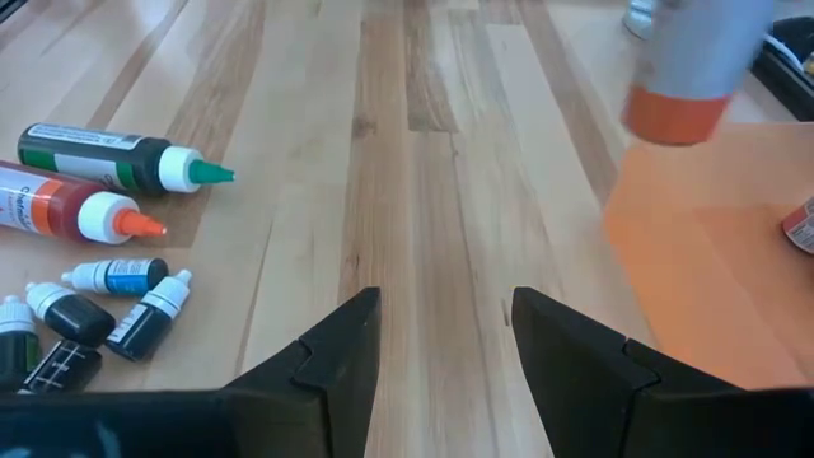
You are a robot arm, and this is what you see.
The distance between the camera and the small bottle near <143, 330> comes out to eight inches.
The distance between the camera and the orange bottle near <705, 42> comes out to five inches.
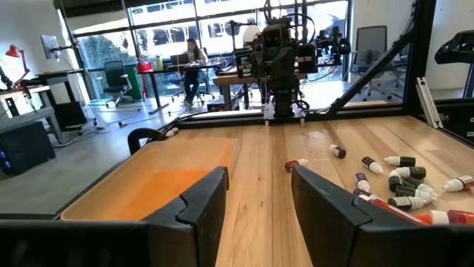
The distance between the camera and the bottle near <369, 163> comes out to seventeen inches.
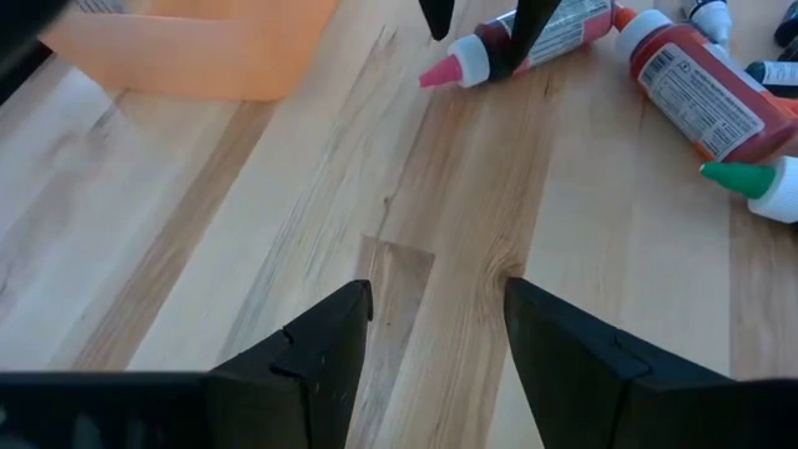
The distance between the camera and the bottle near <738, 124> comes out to seven inches.
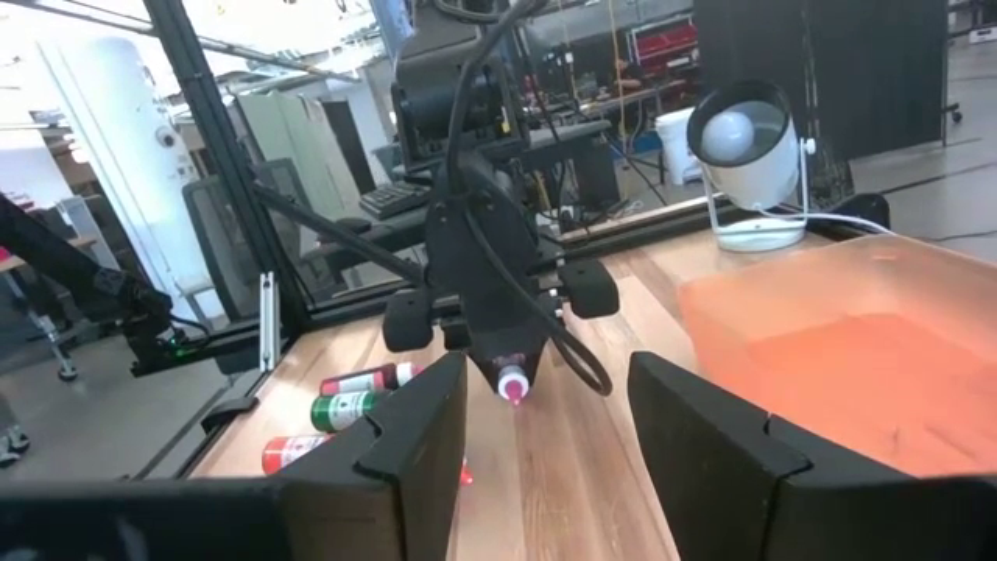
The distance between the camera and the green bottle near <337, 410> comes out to eighteen inches.
